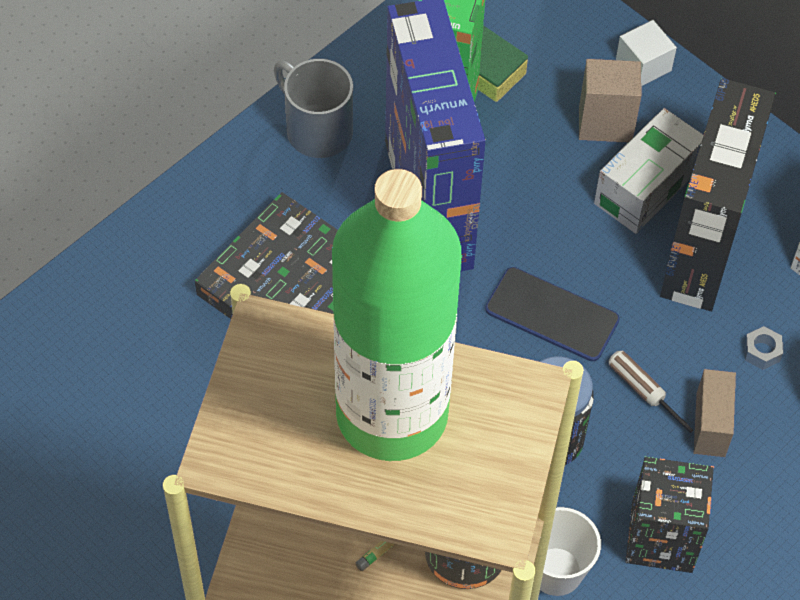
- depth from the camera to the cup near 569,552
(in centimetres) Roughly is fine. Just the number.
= 209
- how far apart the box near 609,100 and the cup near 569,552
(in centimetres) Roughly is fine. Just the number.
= 54
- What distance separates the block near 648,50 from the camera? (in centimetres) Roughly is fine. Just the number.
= 238
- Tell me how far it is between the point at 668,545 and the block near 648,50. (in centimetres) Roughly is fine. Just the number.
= 64
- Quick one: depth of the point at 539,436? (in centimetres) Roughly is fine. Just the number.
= 155
